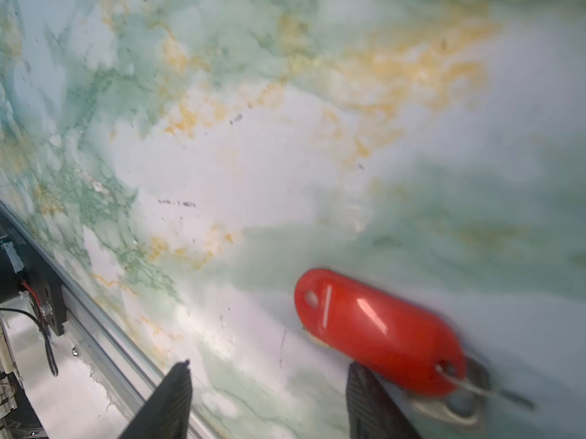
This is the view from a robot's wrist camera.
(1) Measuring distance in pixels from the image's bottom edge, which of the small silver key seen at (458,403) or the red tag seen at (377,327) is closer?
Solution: The small silver key.
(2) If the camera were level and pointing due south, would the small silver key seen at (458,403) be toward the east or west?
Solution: West.
